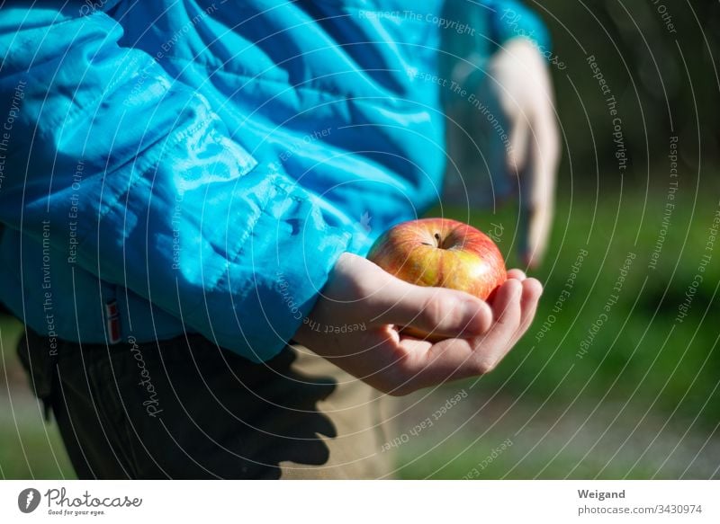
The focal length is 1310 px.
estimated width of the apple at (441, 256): 7.2 cm.
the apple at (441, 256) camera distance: 70.5 cm.
